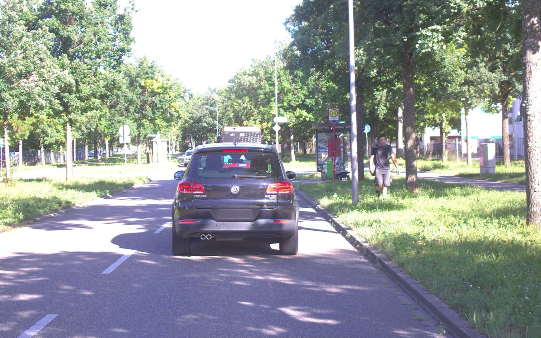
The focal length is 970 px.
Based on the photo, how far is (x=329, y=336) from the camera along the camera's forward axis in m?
8.16

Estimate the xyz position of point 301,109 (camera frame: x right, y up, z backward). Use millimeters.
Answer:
(2628, 4508, -77879)

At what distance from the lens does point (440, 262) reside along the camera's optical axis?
11133mm

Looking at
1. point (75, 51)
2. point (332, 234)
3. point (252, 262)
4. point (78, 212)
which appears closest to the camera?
point (252, 262)

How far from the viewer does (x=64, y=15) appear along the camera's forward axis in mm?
42139

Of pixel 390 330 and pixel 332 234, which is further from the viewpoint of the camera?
pixel 332 234

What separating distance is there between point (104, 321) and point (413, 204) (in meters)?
14.9

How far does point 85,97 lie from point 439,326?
119 ft

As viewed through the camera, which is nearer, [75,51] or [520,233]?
[520,233]

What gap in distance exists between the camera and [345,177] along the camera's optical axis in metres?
39.0

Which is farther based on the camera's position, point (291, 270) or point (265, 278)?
point (291, 270)

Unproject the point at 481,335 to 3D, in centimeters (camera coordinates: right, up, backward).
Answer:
(167, -132, -759)

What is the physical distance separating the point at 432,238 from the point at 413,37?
11.7 meters

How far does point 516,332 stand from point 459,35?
1723 cm

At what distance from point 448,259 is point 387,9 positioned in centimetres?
1552

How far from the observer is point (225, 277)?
11.8m

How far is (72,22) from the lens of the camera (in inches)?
1665

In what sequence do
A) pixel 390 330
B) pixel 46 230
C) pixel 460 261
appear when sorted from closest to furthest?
pixel 390 330, pixel 460 261, pixel 46 230

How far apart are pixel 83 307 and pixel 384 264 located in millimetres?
5015

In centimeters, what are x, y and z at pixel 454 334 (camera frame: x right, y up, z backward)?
(158, -142, -819)

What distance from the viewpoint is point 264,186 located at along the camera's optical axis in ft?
43.6

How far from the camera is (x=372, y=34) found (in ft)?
85.5

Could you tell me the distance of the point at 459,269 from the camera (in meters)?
10.5
